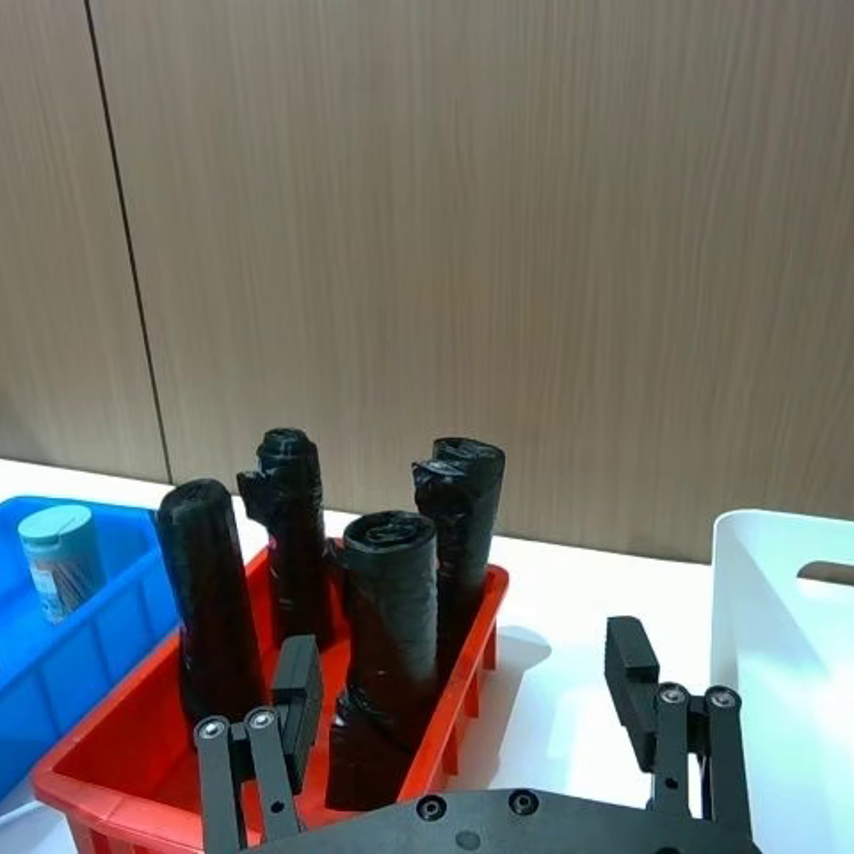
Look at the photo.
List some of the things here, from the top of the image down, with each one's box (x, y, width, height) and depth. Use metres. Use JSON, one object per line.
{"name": "black plastic bag roll", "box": [238, 429, 95, 220], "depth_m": 0.447}
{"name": "black plastic bag roll", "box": [413, 438, 92, 243], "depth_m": 0.421}
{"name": "black plastic bag roll", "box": [157, 480, 106, 248], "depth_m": 0.386}
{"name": "blue jar", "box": [18, 504, 87, 120], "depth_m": 0.493}
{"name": "black plastic bag roll", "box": [326, 511, 113, 299], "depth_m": 0.325}
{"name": "red plastic bin", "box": [32, 552, 477, 302], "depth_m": 0.364}

